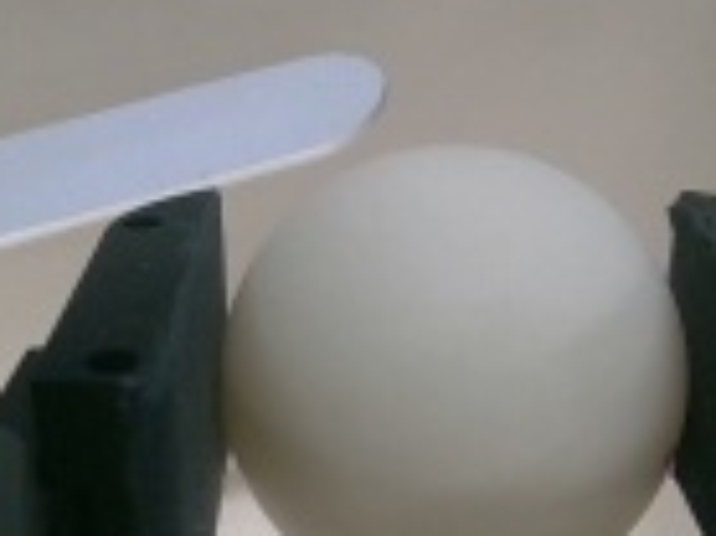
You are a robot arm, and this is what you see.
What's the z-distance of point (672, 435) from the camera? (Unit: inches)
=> Approximately 4.2 inches
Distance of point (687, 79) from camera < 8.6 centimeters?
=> Nope
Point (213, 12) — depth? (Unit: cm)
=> Approximately 16.6 centimeters
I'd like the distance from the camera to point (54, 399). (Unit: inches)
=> Approximately 3.2 inches
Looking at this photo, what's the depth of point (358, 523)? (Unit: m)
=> Approximately 0.100 meters
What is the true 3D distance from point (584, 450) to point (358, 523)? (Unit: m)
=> Approximately 0.021 meters
